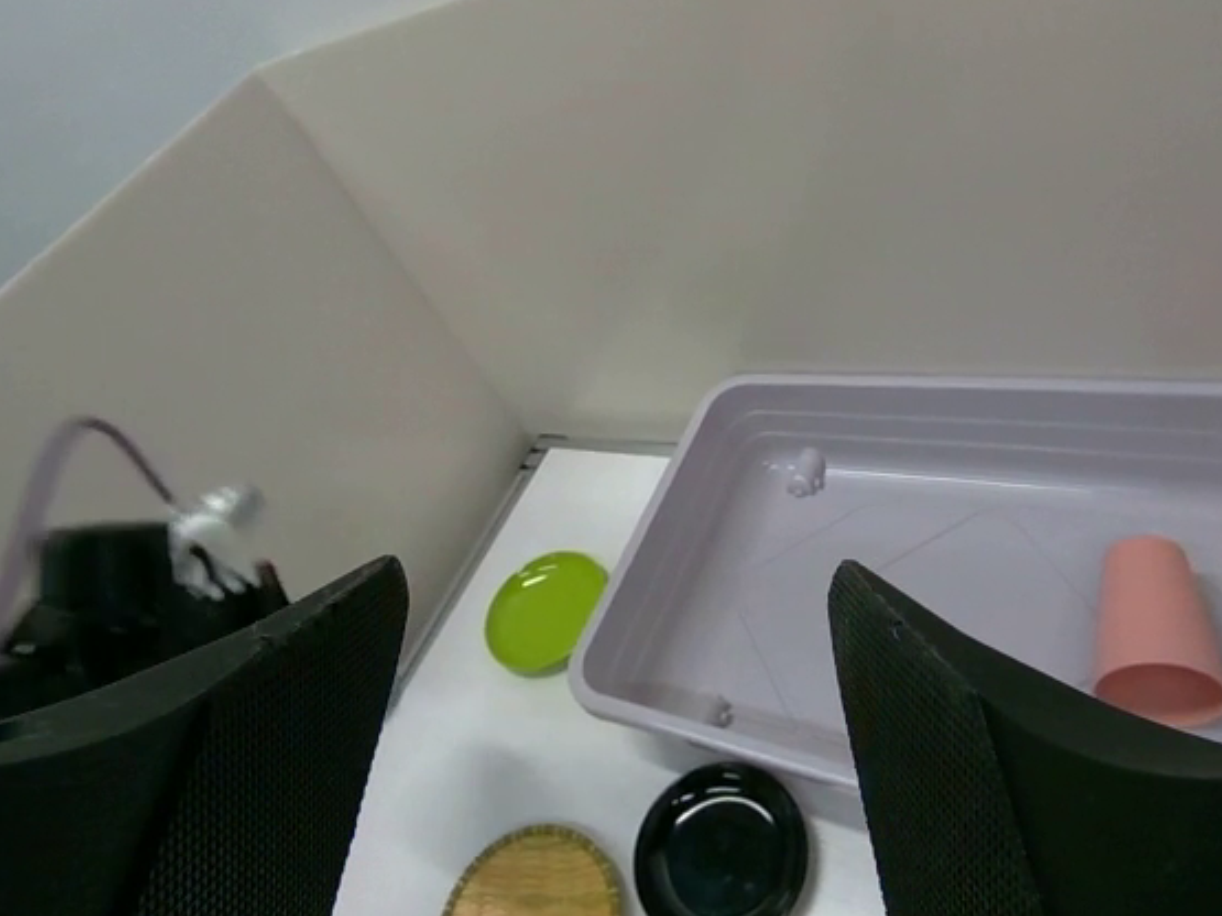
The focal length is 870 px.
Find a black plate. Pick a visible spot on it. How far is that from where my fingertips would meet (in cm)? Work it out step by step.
Where the fingertips would meet: pixel (615, 574), depth: about 14.9 cm
Black plate: pixel (721, 848), depth: about 71.1 cm
Forward = object depth - fingertip depth = 71.1 - 14.9 = 56.2 cm
Right of the fingertips: about 6.5 cm
Down from the fingertips: about 30.0 cm
Distance = sqrt(forward^2 + right^2 + down^2) = sqrt(56.2^2 + 6.5^2 + 30.0^2) = 64.0 cm
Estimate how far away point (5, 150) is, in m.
1.16
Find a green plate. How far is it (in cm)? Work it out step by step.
Position in the image: (538, 613)
Edges: (511, 667), (569, 551)
Size in pixels = sqrt((569 - 511)^2 + (667 - 551)^2) = 130 px
Real size: about 14.5 cm
Distance = focal length * real size / size in pixels = 870 * 14.5 / 130 = 97.0 cm
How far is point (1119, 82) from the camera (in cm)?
54.4
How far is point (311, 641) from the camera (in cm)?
10.8
